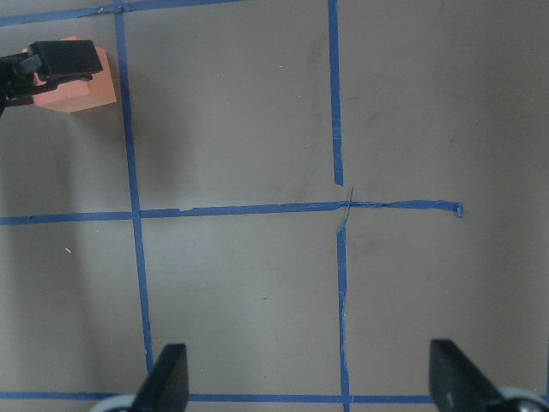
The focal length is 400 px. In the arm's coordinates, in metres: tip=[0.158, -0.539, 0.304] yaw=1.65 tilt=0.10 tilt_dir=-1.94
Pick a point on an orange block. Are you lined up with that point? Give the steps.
Orange block: pixel (79, 94)
Spot straight below the gripper: (312, 240)
Error right in the image ≈ -0.232 m
Error up in the image ≈ 0.162 m
Image right, in the arm's axes = (cos(yaw), sin(yaw)) = (cos(1.65), sin(1.65)) = (-0.079, 0.997)
Image up, in the arm's axes = (-sin(yaw), cos(yaw)) = (-0.997, -0.079)
Move = error right × image right + error up × image up = -0.232 × (-0.079, 0.997) + 0.162 × (-0.997, -0.079) = (-0.143, -0.244) m
Target = tip + move = (0.158, -0.539) + (-0.143, -0.244) = (0.015, -0.783) m
Length of the move = √((-0.143)² + (-0.244)²) = 0.283 m
Lined up (within 0.02 m)? 0.283 ≥ 0.02, so no
